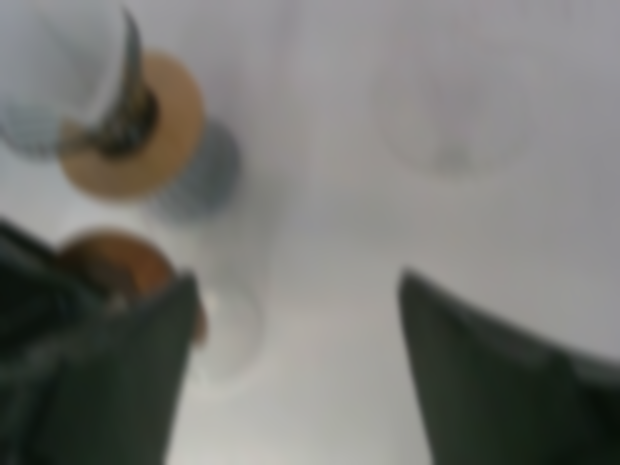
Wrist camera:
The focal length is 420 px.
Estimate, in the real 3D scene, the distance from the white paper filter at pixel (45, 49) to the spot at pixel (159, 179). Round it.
The distance is about 11 cm.
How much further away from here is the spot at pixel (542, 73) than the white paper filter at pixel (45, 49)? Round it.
It's 8 cm deeper.
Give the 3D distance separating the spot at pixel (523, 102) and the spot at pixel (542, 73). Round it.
Somewhere around 11 cm.
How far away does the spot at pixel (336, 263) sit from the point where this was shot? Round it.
It's roughly 34 cm from the lens.
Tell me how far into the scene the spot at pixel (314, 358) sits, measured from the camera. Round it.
About 33 cm.
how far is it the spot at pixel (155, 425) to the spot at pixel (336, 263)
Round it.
Straight line: 25 cm.
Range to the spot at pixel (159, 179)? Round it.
About 28 cm from the camera.
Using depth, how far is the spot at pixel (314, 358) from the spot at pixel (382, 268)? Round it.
About 9 cm apart.
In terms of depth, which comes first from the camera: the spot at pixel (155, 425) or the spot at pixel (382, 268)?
The spot at pixel (155, 425), I think.
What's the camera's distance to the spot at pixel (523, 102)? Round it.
Maybe 27 cm.
